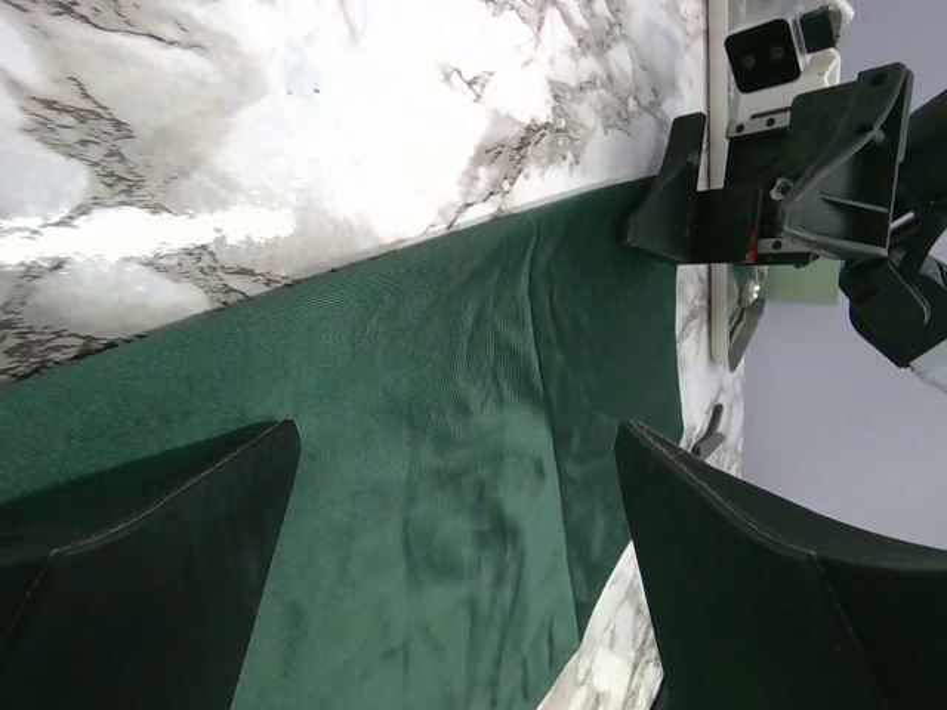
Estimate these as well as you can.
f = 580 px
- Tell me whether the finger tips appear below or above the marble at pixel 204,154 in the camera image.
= below
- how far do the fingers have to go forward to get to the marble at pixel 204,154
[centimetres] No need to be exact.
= 4
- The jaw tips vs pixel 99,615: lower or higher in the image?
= higher
